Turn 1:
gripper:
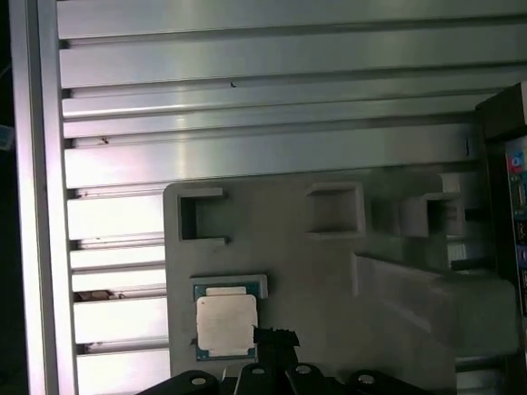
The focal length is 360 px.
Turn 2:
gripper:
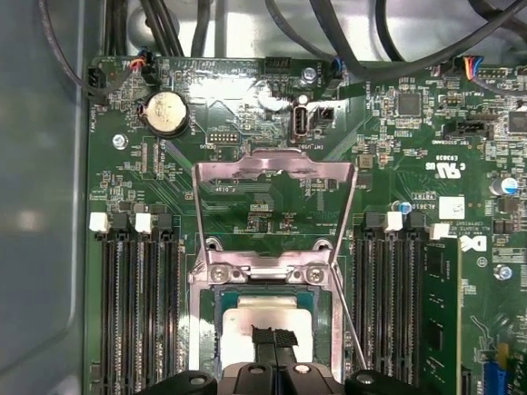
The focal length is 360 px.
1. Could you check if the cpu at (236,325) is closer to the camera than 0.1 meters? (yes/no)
No.
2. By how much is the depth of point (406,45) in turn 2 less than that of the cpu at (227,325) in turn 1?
0.048 meters.
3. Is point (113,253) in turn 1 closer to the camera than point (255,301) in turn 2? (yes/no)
No.
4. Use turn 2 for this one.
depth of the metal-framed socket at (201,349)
0.176 meters.
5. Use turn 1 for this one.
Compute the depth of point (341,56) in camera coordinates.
0.293 meters.
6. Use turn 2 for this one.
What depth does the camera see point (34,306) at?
0.138 meters.
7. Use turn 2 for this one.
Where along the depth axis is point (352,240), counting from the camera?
0.183 meters.
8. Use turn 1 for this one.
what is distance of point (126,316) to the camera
0.269 meters.
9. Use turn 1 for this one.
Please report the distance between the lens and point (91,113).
0.278 meters.
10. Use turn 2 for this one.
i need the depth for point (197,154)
0.182 meters.
